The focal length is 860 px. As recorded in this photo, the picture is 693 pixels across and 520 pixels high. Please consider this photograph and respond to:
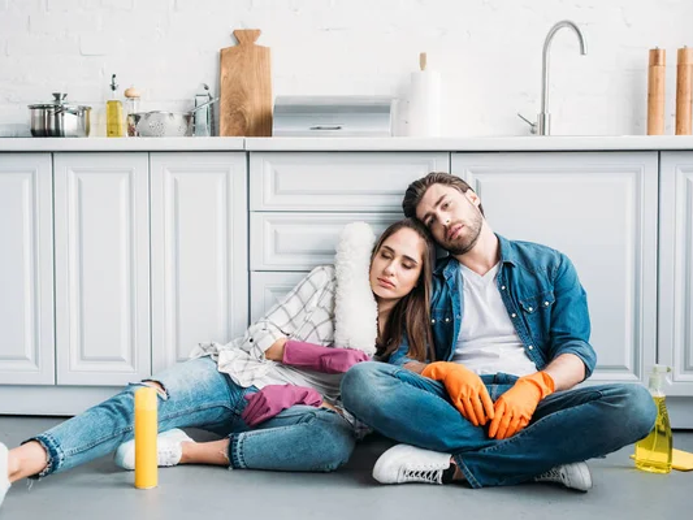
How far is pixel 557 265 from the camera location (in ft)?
7.66

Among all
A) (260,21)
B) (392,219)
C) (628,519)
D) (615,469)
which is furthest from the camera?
(260,21)

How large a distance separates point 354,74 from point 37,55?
1.19 metres

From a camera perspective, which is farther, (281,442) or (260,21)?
(260,21)

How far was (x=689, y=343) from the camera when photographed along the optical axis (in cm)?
258

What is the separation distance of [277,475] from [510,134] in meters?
1.62

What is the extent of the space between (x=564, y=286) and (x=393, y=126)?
109 cm

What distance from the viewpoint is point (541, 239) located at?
8.54 feet

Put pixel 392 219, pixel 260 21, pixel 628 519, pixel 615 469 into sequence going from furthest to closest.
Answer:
pixel 260 21, pixel 392 219, pixel 615 469, pixel 628 519

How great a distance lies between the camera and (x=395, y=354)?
2.34 m

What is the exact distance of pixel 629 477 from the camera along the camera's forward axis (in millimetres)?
2134

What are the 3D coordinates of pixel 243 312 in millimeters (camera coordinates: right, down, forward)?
(-316, 162, 2659)

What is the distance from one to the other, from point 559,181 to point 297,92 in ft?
3.54

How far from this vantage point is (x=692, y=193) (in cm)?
257

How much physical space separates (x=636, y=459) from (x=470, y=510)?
59cm

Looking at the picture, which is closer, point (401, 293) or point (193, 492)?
point (193, 492)

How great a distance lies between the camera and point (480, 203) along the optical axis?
2.54 meters

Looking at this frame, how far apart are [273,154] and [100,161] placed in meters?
0.55

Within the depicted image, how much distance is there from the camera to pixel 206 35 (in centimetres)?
318

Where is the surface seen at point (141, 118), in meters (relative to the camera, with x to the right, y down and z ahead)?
(-0.70, -0.48, 2.92)

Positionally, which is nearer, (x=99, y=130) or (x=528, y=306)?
(x=528, y=306)

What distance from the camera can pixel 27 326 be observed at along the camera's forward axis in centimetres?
271

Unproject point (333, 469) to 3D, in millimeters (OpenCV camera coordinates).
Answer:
(-32, 522, 2150)
